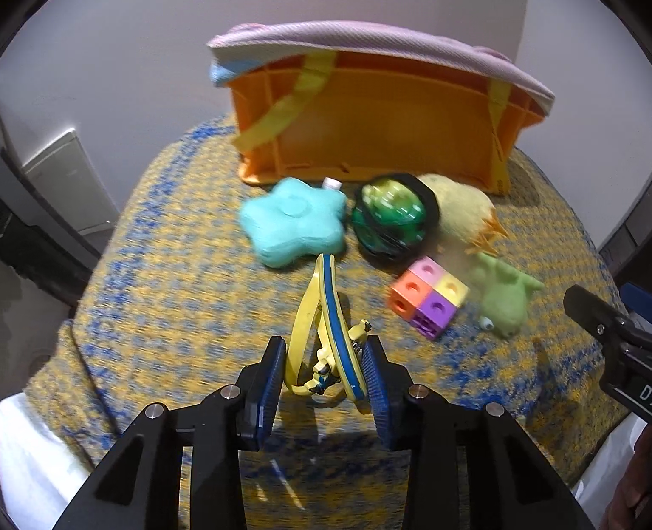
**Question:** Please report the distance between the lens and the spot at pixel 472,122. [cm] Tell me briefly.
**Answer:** The distance between the lens and the spot at pixel 472,122 is 17.8cm.

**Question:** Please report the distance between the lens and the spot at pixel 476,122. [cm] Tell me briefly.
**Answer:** The distance between the lens and the spot at pixel 476,122 is 17.6cm.

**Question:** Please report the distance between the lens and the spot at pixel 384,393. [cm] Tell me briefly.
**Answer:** The distance between the lens and the spot at pixel 384,393 is 7.3cm.

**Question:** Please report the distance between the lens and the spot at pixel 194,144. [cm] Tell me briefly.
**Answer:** The distance between the lens and the spot at pixel 194,144 is 29.5cm.

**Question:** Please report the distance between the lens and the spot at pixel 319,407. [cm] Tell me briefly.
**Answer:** The distance between the lens and the spot at pixel 319,407 is 12.6cm.

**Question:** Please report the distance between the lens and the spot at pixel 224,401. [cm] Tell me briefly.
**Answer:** The distance between the lens and the spot at pixel 224,401 is 6.8cm.

